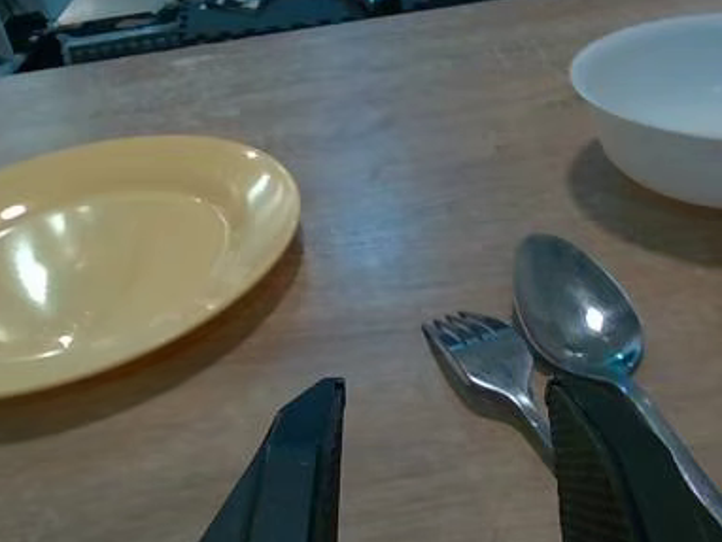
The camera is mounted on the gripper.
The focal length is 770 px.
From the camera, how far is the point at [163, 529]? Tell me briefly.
Its depth is about 8.2 inches.
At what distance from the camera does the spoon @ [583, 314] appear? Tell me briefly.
Maybe 9.8 inches.
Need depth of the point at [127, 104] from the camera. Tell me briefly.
It's roughly 20.1 inches from the lens.
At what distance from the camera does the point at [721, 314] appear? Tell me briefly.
Around 10.1 inches.
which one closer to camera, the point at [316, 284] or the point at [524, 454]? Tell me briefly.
Looks like the point at [524, 454].
